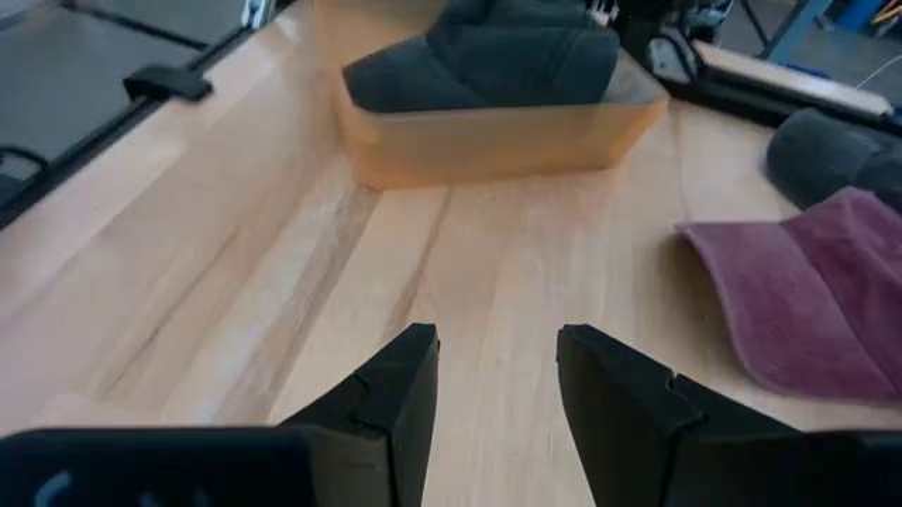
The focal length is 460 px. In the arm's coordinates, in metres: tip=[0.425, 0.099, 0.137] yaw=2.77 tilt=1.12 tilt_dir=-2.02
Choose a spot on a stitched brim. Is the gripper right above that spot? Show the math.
Stitched brim: at (799, 351)
Spot straight below the gripper: (430, 499)
Offset right in the picture ~ 0.214 m
Offset up in the picture ~ 0.081 m
Picture right, in the arm's axes = (cos(yaw), sin(yaw)) = (cos(2.77), sin(2.77)) = (-0.932, 0.363)
Picture up, in the arm's axes = (-sin(yaw), cos(yaw)) = (-0.363, -0.932)
Move = offset right * picture right + offset up * picture up = 0.214 * (-0.932, 0.363) + 0.081 * (-0.363, -0.932) = (-0.229, 0.002) m
Target = tip + move = (0.425, 0.099) + (-0.229, 0.002) = (0.196, 0.101) m
Length of the move = sqrt((-0.229)**2 + 0.002**2) = 0.229 m
Lined up (within 0.02 m)? 0.229 >= 0.02, so no
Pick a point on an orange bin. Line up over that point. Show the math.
Orange bin: at (424, 148)
Spot straight below the gripper: (430, 499)
Offset right in the picture ~ -0.017 m
Offset up in the picture ~ 0.205 m
Picture right, in the arm's axes = (cos(yaw), sin(yaw)) = (cos(2.77), sin(2.77)) = (-0.932, 0.363)
Picture up, in the arm's axes = (-sin(yaw), cos(yaw)) = (-0.363, -0.932)
Move = offset right * picture right + offset up * picture up = -0.017 * (-0.932, 0.363) + 0.205 * (-0.363, -0.932) = (-0.059, -0.197) m
Target = tip + move = (0.425, 0.099) + (-0.059, -0.197) = (0.366, -0.098) m
Length of the move = sqrt((-0.059)**2 + (-0.197)**2) = 0.206 m
Lined up before the move (within 0.02 m)? 0.206 >= 0.02, so no
